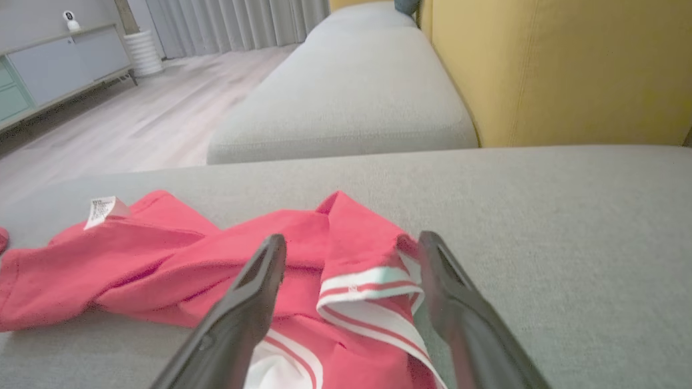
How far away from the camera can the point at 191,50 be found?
3.786 meters

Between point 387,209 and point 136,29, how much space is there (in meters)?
3.699

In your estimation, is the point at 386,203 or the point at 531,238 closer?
the point at 531,238

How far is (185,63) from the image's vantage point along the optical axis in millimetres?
3492

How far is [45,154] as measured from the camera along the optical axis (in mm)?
1761

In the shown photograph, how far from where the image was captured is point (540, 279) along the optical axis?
0.244 m

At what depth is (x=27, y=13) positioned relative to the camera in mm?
2295

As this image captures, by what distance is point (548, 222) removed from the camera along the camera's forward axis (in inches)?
11.65

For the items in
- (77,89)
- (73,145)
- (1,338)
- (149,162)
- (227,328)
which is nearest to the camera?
(227,328)

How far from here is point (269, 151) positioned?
654 mm

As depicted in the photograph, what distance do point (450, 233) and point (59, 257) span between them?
1.119 ft

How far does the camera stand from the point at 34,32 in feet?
7.670

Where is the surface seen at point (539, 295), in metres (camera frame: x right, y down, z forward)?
(0.141, 0.074, 0.232)

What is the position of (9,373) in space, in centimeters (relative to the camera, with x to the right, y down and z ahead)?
(-26.5, 14.0, 23.6)

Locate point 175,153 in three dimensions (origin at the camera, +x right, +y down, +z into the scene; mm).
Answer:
(-784, -186, 1519)

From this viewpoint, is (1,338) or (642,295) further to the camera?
(1,338)

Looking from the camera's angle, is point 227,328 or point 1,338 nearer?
point 227,328

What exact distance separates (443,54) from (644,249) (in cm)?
92.6

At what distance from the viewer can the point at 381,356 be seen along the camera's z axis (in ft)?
0.552

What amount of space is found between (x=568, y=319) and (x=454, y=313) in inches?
7.70

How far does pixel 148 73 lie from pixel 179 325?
356.7 centimetres

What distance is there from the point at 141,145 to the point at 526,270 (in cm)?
185.7

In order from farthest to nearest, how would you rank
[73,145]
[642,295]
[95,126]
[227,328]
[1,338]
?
[95,126]
[73,145]
[1,338]
[642,295]
[227,328]
